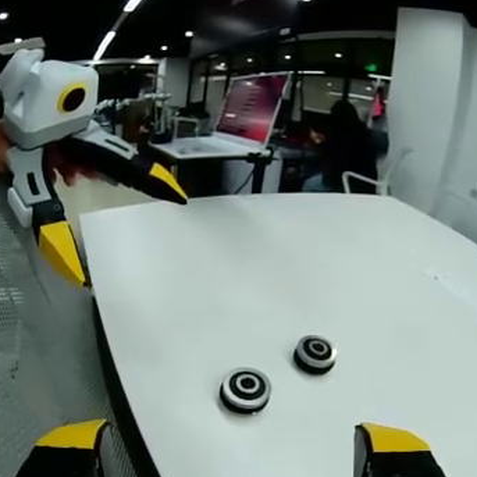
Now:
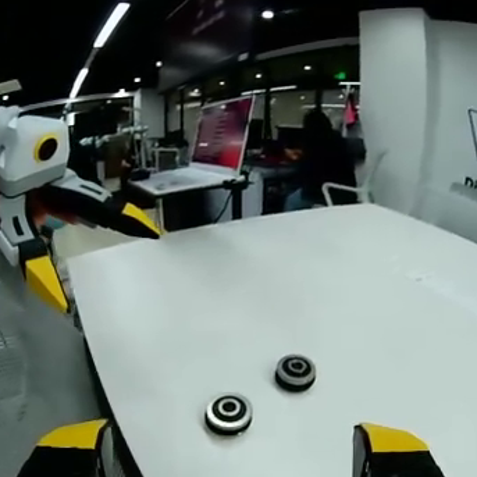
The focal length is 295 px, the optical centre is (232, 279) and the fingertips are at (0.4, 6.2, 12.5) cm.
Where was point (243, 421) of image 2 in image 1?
[260, 399]
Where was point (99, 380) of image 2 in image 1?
[106, 343]
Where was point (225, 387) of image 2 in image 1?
[243, 362]
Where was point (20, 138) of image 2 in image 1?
[43, 85]
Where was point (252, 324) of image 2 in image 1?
[271, 300]
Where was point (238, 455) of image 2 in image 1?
[253, 435]
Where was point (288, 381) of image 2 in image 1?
[308, 363]
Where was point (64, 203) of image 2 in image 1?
[86, 157]
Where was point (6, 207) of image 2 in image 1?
[20, 161]
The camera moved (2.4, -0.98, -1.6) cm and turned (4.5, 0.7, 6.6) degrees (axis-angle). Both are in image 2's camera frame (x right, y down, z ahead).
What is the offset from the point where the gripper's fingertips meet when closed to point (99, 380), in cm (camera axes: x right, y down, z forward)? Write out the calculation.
In image 1: (106, 343)
Lens distortion: too large to triangulate
Depth ≈ 29.5 cm
Right of the camera ≈ -15.0 cm
Down from the camera ≈ 11.4 cm
Offset = (right, down, depth) - fingertips = (-15.0, 11.4, 29.5) - (0.4, 6.2, 12.5) = (-15.4, 5.2, 17.0) cm
Is that point where the fingertips would close? no
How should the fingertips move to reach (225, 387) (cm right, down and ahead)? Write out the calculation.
In image 1: (243, 362)
Lens distortion: small
Without the rotation = (243, 362) rotated by (-4.5, -0.7, -6.6) degrees = (251, 386)
Disparity in x = 251 - 225 = 26 px
Pixels from centre = 251 - 232 = 19 px
Depth = (focal length * move right - pixels from centre * move ahead) / disparity = (295 * 2.4 - 19 * (-1.6)) / 26 = (708 - (-30.4)) / 26 = 738.4 / 26 = 28.4 cm
Right of the camera ≈ -0.6 cm
Down from the camera ≈ 10.9 cm
Offset = (right, down, depth) - fingertips = (-0.6, 10.9, 28.4) - (0.4, 6.2, 12.5) = (-1.0, 4.7, 15.9) cm
Is that point where the fingertips would close? no
